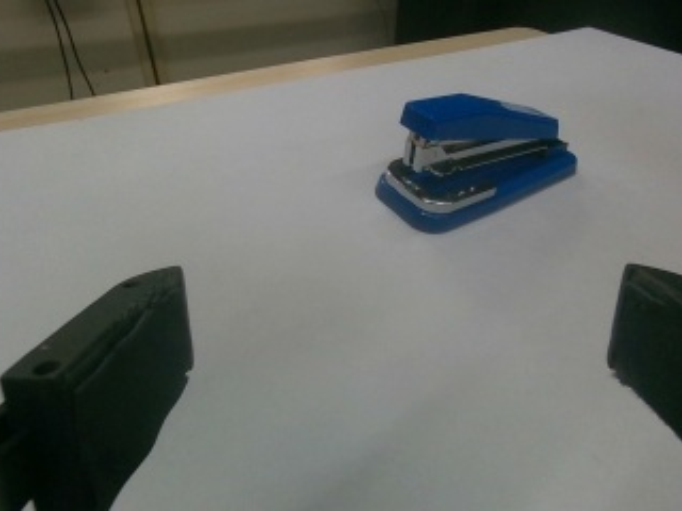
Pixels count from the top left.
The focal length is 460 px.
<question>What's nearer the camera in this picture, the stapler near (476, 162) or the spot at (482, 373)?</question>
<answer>Should be the spot at (482, 373).</answer>
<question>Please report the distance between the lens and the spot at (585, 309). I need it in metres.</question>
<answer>It's roughly 0.208m from the lens.</answer>
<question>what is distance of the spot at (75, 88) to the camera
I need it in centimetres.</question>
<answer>Roughly 123.4cm.</answer>
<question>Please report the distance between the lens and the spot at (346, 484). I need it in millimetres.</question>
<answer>Somewhere near 148mm.</answer>
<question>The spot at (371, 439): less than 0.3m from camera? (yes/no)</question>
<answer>Yes</answer>
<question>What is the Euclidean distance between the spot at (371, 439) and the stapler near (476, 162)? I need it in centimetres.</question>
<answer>My estimate is 16.7cm.</answer>
